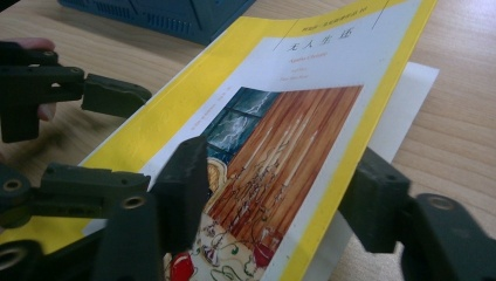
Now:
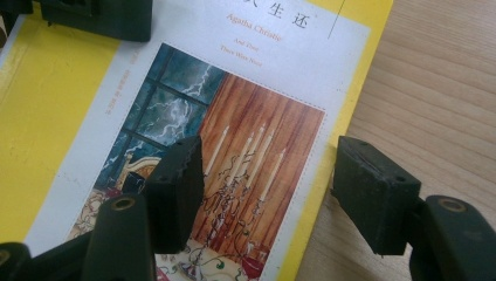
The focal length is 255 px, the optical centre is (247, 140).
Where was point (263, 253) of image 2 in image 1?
moved
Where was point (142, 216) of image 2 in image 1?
on the gripper
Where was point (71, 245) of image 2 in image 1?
on the gripper
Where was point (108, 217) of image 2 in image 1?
on the gripper
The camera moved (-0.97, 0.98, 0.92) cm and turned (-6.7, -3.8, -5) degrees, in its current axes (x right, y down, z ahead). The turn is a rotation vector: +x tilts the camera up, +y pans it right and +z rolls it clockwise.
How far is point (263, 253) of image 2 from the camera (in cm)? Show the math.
In image 1: it moved, so can't triangulate
Depth by eye ≈ 9.0 cm
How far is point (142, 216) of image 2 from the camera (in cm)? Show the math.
In image 1: it moves with the camera, so can't triangulate
Depth by eye ≈ 6.0 cm
